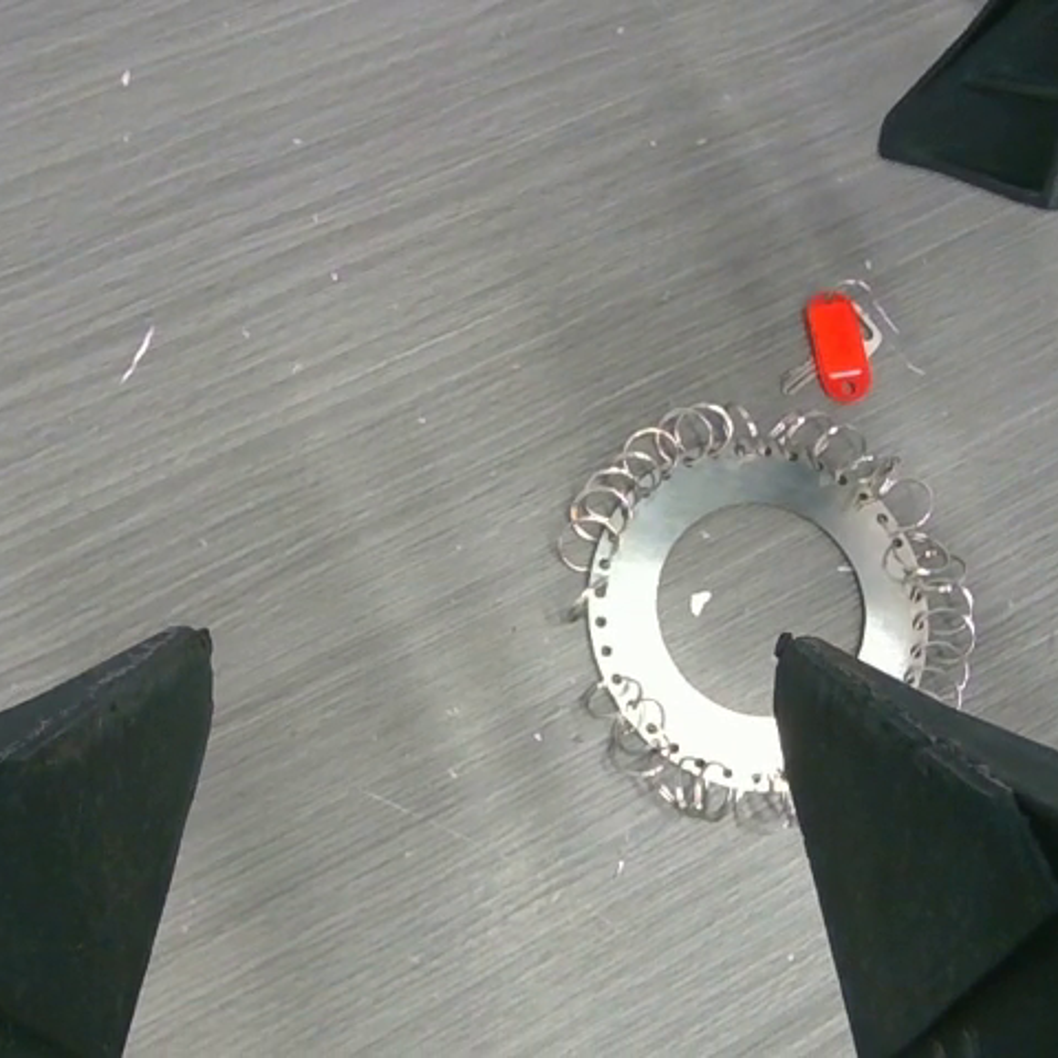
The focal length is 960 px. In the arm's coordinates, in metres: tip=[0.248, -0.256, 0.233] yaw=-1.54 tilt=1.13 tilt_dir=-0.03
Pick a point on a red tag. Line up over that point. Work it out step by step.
Red tag: pixel (840, 362)
Spot straight below the gripper: (427, 724)
Error right in the picture: about 0.170 m
Error up in the picture: about 0.149 m
Picture right, in the arm's axes = (cos(yaw), sin(yaw)) = (cos(-1.54), sin(-1.54)) = (0.031, -1.000)
Picture up, in the arm's axes = (-sin(yaw), cos(yaw)) = (1.000, 0.031)
Move = error right * picture right + error up * picture up = 0.170 * (0.031, -1.000) + 0.149 * (1.000, 0.031) = (0.154, -0.165) m
Goal = tip + move = (0.248, -0.256) + (0.154, -0.165) = (0.402, -0.421) m
Length of the move = sqrt(0.154^2 + (-0.165)^2) = 0.226 m
Lined up already (within 0.02 m)? 0.226 >= 0.02, so no
